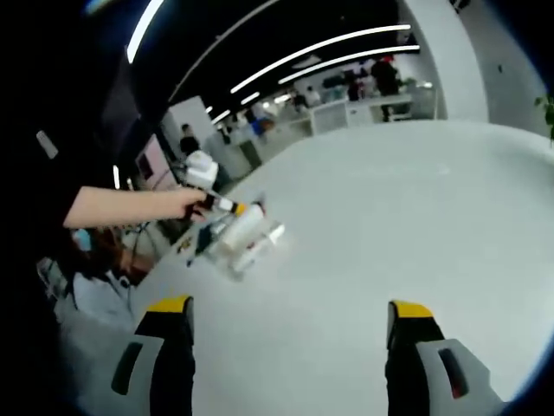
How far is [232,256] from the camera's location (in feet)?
1.161

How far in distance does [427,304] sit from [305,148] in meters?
0.828

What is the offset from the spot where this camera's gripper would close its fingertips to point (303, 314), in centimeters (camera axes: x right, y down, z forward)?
(0.7, 6.1, 7.1)

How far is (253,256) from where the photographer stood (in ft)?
0.971

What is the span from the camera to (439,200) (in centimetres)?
24.0

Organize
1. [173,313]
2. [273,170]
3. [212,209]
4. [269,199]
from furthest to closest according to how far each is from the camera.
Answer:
[273,170], [269,199], [212,209], [173,313]

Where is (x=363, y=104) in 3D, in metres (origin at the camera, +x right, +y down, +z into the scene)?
(0.957, -1.432, 1.892)

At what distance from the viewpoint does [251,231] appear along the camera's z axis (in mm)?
402

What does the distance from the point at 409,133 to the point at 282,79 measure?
5.007 metres

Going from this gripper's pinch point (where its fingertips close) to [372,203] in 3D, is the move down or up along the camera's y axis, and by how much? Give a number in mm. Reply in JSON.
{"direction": "up", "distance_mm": 80}

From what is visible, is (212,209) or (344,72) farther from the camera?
(344,72)

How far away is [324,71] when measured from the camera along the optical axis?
369.0cm

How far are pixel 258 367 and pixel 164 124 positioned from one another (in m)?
5.396

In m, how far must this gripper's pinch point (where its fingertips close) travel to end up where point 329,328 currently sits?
0.086

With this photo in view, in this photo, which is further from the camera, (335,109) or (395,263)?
(335,109)

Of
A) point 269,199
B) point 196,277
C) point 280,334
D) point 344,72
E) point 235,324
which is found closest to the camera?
point 280,334

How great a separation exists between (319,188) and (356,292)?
0.294 meters

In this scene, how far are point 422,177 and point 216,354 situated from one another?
1.579ft

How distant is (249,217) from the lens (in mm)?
394

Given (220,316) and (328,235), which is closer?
(220,316)

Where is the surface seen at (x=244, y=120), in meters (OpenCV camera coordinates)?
(-1.281, -2.818, 4.795)

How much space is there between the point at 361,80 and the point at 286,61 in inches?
79.98

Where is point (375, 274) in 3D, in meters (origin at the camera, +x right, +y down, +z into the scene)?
(0.108, 0.071, 0.202)

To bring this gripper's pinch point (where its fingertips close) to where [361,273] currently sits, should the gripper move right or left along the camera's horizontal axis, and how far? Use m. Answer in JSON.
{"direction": "right", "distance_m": 0.081}

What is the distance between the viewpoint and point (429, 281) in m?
0.156

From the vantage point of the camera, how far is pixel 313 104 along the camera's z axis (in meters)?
4.380

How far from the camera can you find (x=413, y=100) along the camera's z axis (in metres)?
1.342
